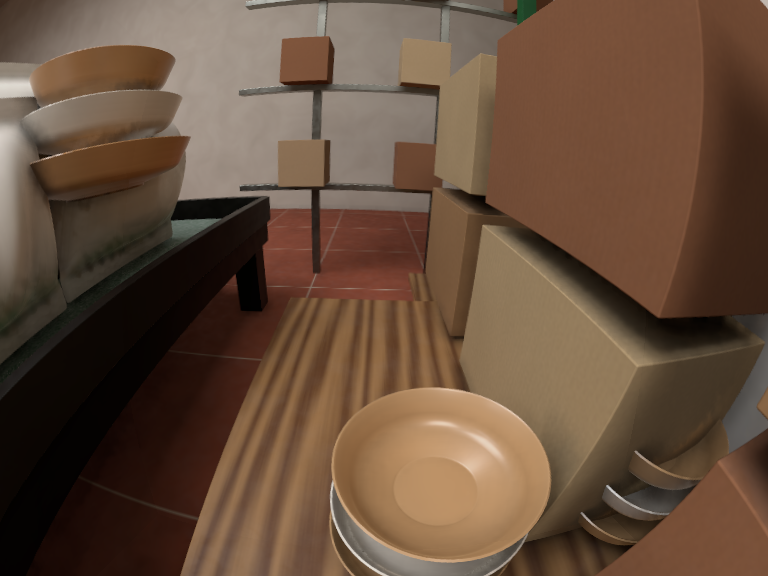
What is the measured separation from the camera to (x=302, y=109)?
2.98m

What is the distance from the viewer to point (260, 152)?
3.13m

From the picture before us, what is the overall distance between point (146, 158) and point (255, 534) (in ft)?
2.00

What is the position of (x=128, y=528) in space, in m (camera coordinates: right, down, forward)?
(-0.549, 0.517, 0.433)

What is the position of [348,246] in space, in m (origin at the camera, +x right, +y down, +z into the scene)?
(-0.239, -0.280, 2.235)

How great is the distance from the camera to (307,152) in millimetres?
1409

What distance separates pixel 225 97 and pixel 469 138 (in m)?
3.34

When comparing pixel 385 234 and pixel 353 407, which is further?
pixel 385 234

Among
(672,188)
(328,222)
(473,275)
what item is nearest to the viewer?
(672,188)

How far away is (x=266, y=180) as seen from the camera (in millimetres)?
3262

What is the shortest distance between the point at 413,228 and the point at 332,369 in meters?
2.24

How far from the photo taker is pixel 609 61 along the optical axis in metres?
0.20

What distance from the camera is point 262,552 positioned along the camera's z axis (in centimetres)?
30.7

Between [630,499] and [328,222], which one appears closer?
[630,499]

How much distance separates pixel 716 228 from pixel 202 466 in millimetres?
958

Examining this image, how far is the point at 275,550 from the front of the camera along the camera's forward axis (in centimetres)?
31.3

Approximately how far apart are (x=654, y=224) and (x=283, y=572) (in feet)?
1.68

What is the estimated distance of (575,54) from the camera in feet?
0.81

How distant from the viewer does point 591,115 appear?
24.3cm

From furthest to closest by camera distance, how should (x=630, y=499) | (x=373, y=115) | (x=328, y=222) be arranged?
1. (x=373, y=115)
2. (x=328, y=222)
3. (x=630, y=499)

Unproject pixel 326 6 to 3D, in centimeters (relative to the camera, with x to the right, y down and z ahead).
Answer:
(-27.8, -135.9, 119.6)

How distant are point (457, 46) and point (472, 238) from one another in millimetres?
3165

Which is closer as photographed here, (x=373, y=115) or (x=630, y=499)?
(x=630, y=499)
